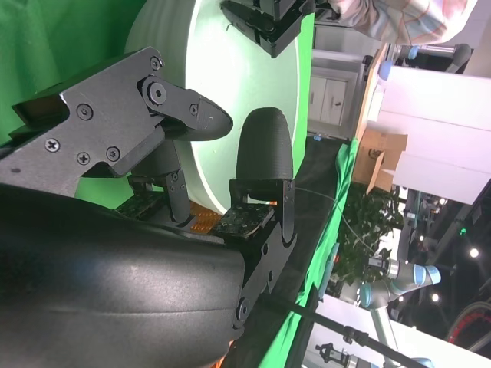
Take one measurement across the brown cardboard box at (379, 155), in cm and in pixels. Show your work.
True span ≈ 44.7 cm
Edges: (371, 190), (385, 133)
Span in the image = √((385 − 371)² + (190 − 133)²) = 59 px
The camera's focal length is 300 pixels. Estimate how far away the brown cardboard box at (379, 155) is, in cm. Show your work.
Depth = focal length × true span / span in the image = 300 × 44.7 / 59 = 227.3 cm
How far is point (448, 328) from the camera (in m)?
4.588
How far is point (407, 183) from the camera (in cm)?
258.4
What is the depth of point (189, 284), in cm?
8.4
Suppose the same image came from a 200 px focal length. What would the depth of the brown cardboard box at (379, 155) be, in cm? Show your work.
Depth = focal length × true span / span in the image = 200 × 44.7 / 59 = 151.5 cm
